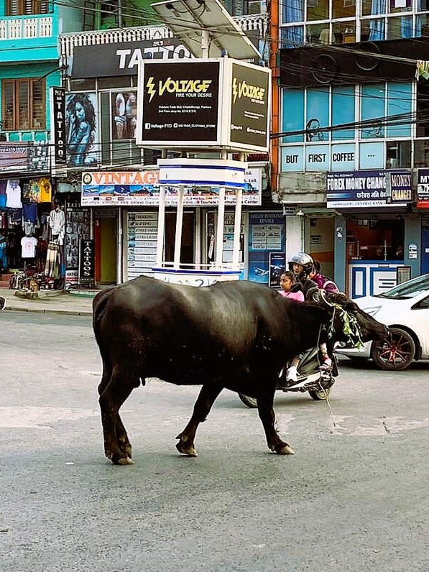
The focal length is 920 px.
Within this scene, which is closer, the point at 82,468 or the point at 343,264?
the point at 82,468

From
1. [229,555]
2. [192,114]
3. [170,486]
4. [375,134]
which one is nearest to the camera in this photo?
[229,555]

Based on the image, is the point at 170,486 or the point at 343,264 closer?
the point at 170,486

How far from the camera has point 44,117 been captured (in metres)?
31.0

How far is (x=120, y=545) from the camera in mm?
5727

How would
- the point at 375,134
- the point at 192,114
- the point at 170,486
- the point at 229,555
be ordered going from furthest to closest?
the point at 375,134, the point at 192,114, the point at 170,486, the point at 229,555

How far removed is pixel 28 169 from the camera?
29.9m

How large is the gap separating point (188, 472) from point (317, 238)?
20629 mm

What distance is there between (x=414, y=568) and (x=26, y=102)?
1102 inches

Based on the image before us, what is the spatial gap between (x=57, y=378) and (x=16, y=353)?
2754 millimetres

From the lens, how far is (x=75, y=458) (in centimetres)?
811

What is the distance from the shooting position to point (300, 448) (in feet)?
28.4

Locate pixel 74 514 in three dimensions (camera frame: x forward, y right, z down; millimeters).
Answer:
(6378, -958, 1566)

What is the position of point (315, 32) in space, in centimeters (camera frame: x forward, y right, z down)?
(2655, 293, -733)

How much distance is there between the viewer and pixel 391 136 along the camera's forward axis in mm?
25643

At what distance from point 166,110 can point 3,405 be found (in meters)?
5.91

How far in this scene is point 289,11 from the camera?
26.8m

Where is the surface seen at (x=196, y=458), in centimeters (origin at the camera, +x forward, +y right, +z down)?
(816, -16, 152)

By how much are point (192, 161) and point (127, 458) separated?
7.08 meters

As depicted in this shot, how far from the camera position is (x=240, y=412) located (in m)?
10.8

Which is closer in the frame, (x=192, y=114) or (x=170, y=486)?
(x=170, y=486)

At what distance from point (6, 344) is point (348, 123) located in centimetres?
1326

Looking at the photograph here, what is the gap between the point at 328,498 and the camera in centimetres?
686
